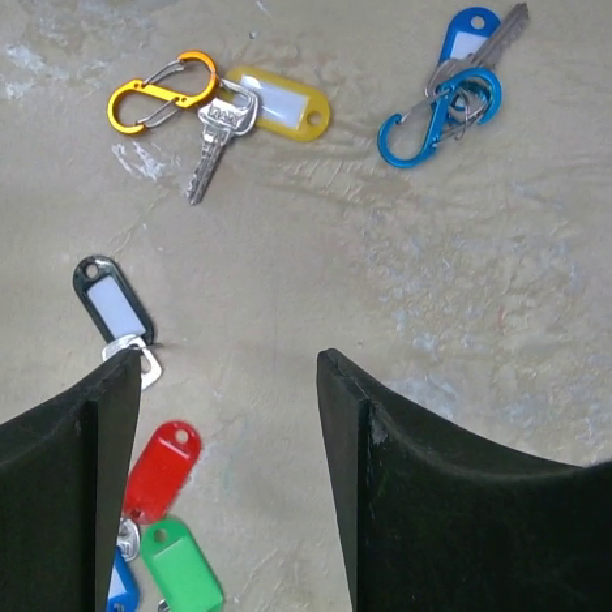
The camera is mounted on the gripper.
> Rotate the picture so its left edge becomes the top. Is the blue clip located at (440, 111) now above or below the orange clip located at (162, 93)?
[A] above
[B] below
[B]
> Once the picture is rotated 180 degrees, which would have the larger top-origin y pixel value, the black-and-white tagged key located at (107, 302) or the blue clip located at (440, 111)?
[A] the black-and-white tagged key
[B] the blue clip
[B]
> On which side should I place a label so it stays clear of the black-and-white tagged key located at (107, 302), left or right?
[A] right
[B] left
[A]
> If a robot told to pick up whichever of the blue-tagged key located at (469, 39) or the yellow-tagged key located at (277, 101) is on the left grabbed the wrong one, which did it grab?
[A] the blue-tagged key
[B] the yellow-tagged key
[A]
> To guide a person at the camera from the blue clip located at (440, 111) to the green tag located at (182, 560), do I say go left or right?
[A] left
[B] right
[A]
> A mislabeled point sits on the black-and-white tagged key located at (107, 302) although it was supposed to mark the yellow-tagged key located at (277, 101). Is the mistake an offset to the left or right?
[A] left
[B] right
[A]
